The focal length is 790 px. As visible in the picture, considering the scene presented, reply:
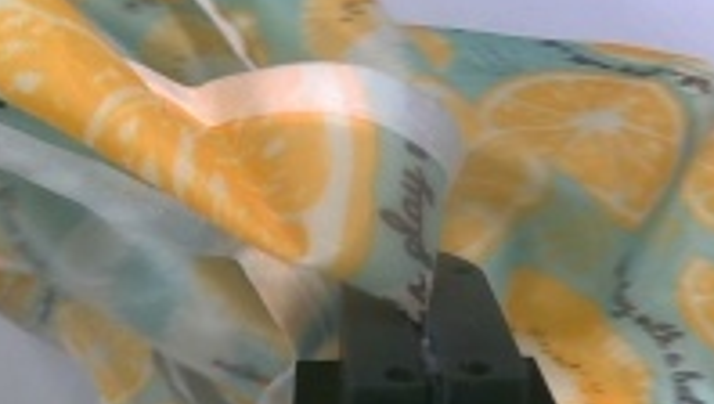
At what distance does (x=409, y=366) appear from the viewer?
0.083m

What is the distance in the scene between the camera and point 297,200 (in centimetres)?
10.5

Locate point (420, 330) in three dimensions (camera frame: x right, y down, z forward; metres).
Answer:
(0.007, 0.015, 0.092)

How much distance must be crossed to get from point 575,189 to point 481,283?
0.034 metres

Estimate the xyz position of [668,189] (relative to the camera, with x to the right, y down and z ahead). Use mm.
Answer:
(53, -2, 136)

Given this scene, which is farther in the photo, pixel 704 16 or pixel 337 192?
pixel 704 16

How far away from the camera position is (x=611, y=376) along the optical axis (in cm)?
13.3

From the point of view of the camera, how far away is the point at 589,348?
0.445ft

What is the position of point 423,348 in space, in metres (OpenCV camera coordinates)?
(0.008, 0.017, 0.088)

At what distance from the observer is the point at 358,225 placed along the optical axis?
0.340ft

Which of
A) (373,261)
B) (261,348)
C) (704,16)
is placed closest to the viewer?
(373,261)

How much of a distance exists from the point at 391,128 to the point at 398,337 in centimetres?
3.2

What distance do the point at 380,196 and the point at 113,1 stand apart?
0.080m

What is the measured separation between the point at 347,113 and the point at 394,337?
0.034 meters

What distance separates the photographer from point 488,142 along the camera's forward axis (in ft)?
0.415

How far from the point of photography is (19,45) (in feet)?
0.335

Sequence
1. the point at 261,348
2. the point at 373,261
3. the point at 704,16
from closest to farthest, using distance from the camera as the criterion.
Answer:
1. the point at 373,261
2. the point at 261,348
3. the point at 704,16

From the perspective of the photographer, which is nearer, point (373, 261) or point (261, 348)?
point (373, 261)

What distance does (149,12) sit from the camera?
15.4cm

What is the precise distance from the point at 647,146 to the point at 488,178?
30 mm

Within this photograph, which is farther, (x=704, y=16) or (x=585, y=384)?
(x=704, y=16)

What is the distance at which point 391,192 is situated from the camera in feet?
0.348
